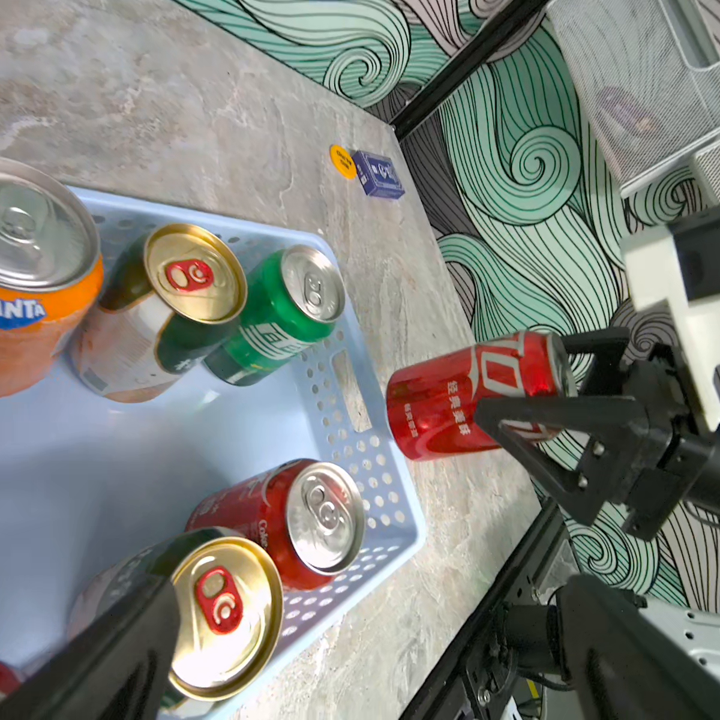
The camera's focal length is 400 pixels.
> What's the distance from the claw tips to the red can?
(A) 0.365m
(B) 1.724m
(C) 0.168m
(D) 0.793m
C
